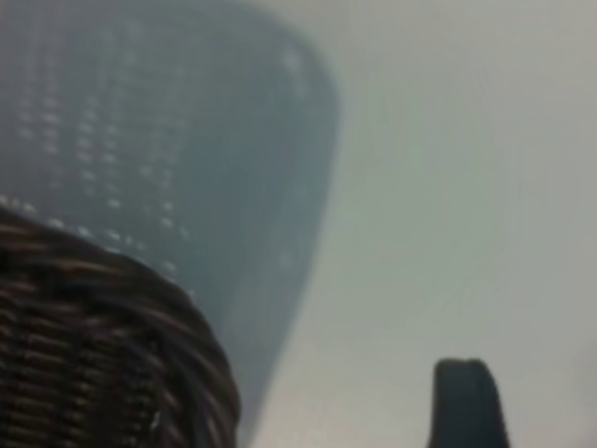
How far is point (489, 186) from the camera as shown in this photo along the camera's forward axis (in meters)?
0.247

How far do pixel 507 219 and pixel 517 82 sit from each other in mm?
49

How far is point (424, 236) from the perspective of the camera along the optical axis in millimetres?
251

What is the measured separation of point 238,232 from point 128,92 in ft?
0.213

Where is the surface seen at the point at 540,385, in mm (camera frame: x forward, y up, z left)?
(252, -59, -88)

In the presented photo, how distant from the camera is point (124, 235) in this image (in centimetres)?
26.3

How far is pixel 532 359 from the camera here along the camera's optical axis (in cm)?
25.1

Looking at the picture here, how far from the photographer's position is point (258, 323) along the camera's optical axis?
0.859 feet

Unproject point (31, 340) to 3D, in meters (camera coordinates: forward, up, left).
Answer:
(0.257, -0.041, 0.095)

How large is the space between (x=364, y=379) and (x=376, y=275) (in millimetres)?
39

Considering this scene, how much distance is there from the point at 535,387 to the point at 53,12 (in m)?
0.221

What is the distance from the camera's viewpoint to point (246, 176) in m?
0.256

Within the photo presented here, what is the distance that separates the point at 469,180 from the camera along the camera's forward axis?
0.247 m

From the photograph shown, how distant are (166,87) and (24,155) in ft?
0.193

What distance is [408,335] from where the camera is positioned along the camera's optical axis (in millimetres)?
256

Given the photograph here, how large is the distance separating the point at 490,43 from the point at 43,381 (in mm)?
201

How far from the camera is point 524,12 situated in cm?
24.0

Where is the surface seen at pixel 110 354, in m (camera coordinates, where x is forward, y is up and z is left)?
(0.255, -0.046, 0.067)
